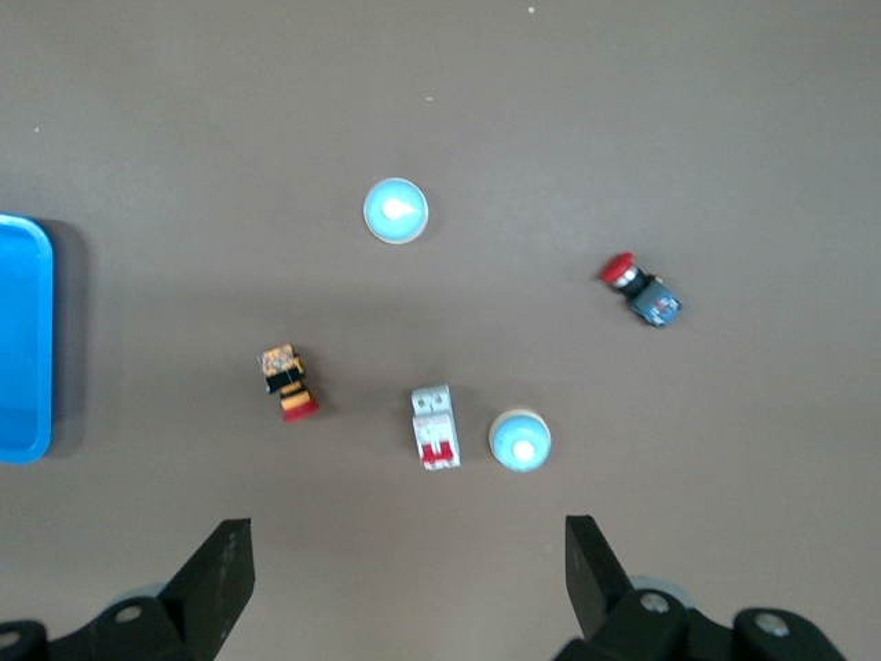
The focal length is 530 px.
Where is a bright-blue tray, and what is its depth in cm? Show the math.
Position in the image: (25, 248)
Endpoints: (26, 219), (26, 462)
Span in the image = 462 − 219 = 243 px
Physical span ≈ 25.6 cm
Depth = focal length × physical span / span in the image = 530 × 25.6 / 243 = 55.8 cm
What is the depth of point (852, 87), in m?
0.508
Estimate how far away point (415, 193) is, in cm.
51.6
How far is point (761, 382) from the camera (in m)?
0.554
